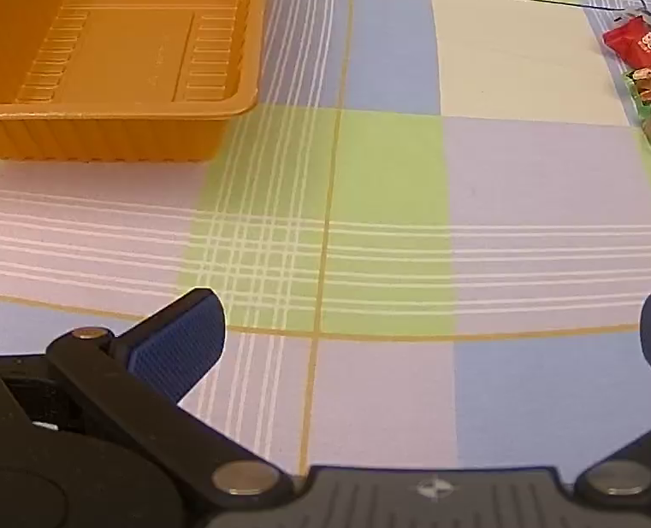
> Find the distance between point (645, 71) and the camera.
Roughly 44.0 cm.
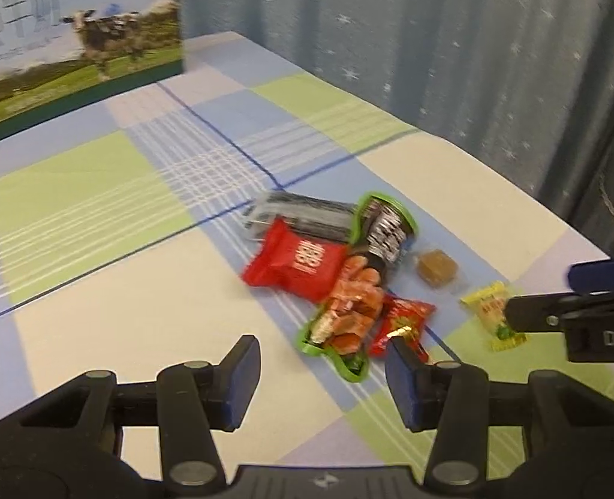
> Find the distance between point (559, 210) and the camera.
Roughly 127.1 cm.
